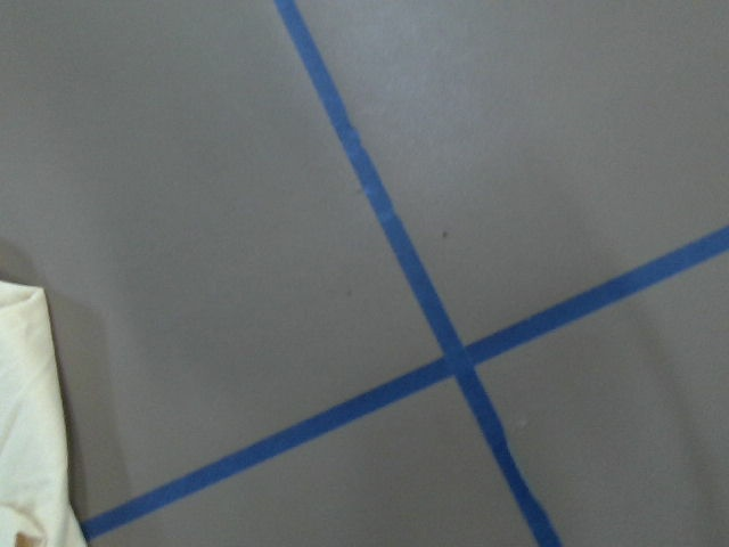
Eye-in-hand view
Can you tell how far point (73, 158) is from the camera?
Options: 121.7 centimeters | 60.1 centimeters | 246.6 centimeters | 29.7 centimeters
29.7 centimeters
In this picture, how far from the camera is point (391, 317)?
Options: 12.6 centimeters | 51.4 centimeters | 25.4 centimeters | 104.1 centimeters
25.4 centimeters
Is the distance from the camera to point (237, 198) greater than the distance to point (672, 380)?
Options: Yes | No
Yes
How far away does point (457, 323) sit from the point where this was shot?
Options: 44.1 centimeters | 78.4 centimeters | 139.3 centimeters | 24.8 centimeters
24.8 centimeters
